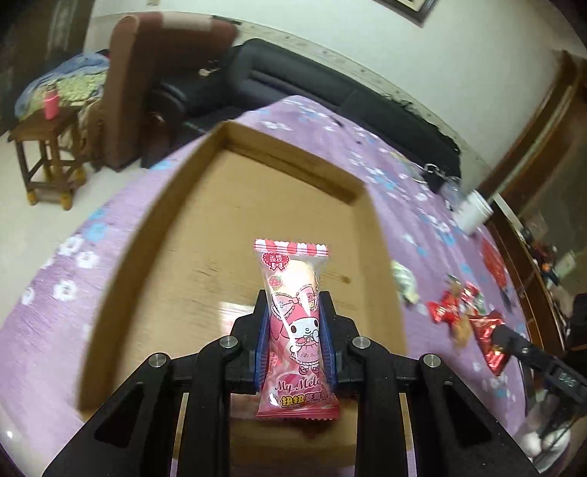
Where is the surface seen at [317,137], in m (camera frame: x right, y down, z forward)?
(0.048, -0.204, 0.443)

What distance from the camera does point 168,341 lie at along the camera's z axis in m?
0.122

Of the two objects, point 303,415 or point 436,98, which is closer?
point 303,415

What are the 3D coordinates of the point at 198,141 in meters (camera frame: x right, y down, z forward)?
(-0.124, -0.126, 0.271)

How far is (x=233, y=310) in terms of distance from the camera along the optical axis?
155 mm

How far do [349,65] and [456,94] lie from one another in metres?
0.854

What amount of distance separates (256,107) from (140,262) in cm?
142.1

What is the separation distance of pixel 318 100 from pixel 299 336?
60.13 inches

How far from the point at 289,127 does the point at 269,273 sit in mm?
370

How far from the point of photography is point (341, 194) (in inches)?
12.33

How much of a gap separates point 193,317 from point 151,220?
0.070m

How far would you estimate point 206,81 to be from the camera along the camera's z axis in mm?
1099

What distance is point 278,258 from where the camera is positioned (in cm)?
11.6

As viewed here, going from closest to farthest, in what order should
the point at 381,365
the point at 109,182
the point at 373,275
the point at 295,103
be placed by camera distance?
the point at 381,365 < the point at 373,275 < the point at 295,103 < the point at 109,182

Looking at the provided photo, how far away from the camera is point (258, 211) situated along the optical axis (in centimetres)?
22.9

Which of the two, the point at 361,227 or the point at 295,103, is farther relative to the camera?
the point at 295,103

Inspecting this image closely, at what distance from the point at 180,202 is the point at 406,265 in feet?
0.939

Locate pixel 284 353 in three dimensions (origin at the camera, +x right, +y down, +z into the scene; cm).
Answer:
(-0.4, 4.9, 9.2)

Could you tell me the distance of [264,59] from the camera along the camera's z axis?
3.913 feet

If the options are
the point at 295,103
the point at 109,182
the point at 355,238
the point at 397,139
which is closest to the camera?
the point at 355,238

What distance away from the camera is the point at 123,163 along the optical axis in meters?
1.097

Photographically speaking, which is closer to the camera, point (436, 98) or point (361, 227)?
point (361, 227)

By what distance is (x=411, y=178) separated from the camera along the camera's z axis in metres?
0.551
